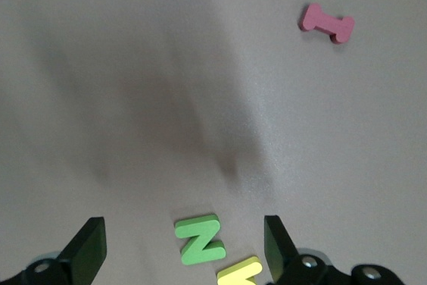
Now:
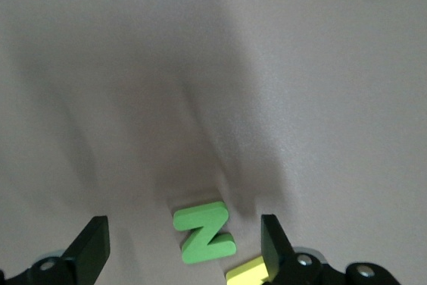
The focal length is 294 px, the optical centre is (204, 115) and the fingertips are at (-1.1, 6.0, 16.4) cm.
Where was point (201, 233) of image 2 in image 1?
[198, 241]
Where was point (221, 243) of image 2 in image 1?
[213, 249]
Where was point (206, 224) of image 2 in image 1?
[202, 233]
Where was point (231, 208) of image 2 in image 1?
[222, 221]
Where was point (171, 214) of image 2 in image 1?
[173, 224]
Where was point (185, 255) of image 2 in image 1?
[184, 257]
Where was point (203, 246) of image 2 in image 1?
[199, 251]
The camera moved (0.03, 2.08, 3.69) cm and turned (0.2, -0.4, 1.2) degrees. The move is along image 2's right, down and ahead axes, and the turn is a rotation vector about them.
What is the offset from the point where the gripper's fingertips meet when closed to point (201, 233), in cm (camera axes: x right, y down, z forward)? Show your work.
Match in image 1: (198, 241)
Lens distortion: small
Without the rotation = (198, 241) rotated by (-0.2, 0.4, -1.2) degrees = (203, 242)
Shift in y = 242 - 233 = 9 px, too small to triangulate
Depth ≈ 16.2 cm
Right of the camera = (x - centre x) * depth / focal length = (201 - 204) * 16.2 / 294 = -0.2 cm
Down from the camera = (y - centre y) * depth / focal length = (233 - 115) * 16.2 / 294 = 6.5 cm
Offset = (right, down, depth) - fingertips = (-0.2, 6.5, 16.2) - (-1.1, 6.0, 16.4) = (0.9, 0.5, -0.2) cm
Between the fingers? yes
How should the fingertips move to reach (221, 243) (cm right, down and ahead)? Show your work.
Match in image 1: (213, 249)
Lens distortion: small
Without the rotation = (213, 249) rotated by (-0.2, 0.4, -1.2) degrees = (218, 250)
Shift in y = 250 - 243 = 7 px, too small to triangulate
Depth ≈ 16.4 cm
Right of the camera = (x - centre x) * depth / focal length = (221 - 204) * 16.4 / 294 = 0.9 cm
Down from the camera = (y - centre y) * depth / focal length = (243 - 115) * 16.4 / 294 = 7.1 cm
Offset = (right, down, depth) - fingertips = (0.9, 7.1, 16.4) - (-1.1, 6.0, 16.4) = (2.0, 1.1, 0.0) cm
Between the fingers? maybe
